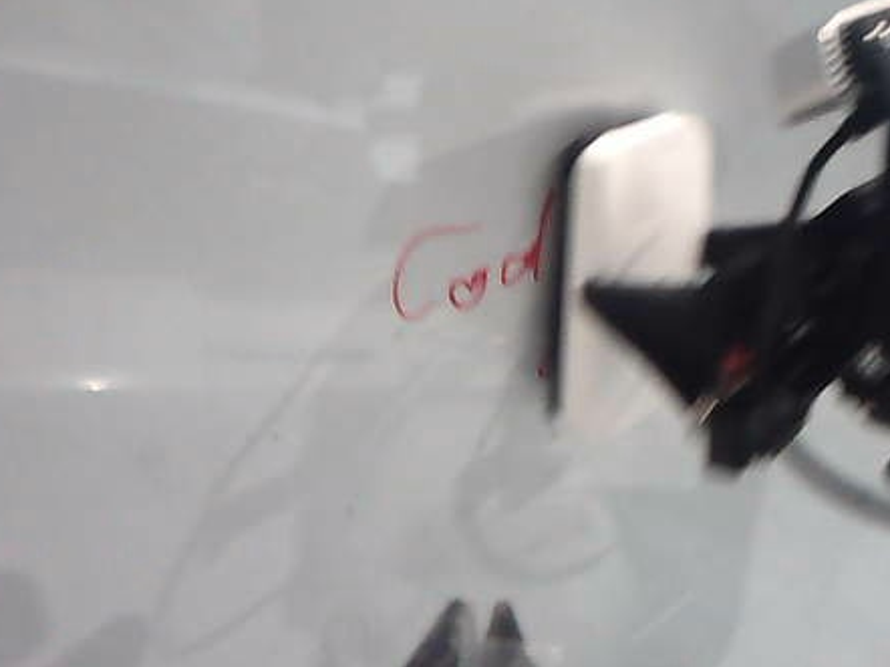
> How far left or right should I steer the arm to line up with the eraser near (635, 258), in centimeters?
Right by 3.3 centimeters
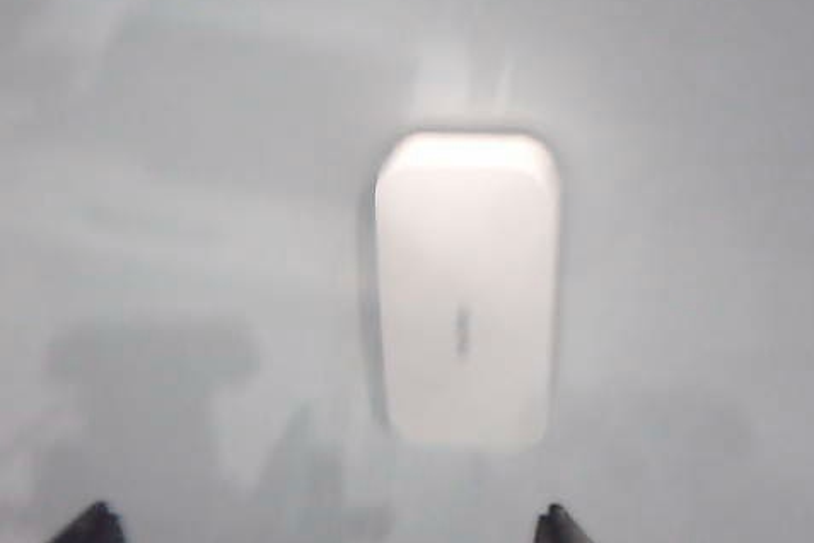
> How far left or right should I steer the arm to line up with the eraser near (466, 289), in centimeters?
Right by 2.7 centimeters
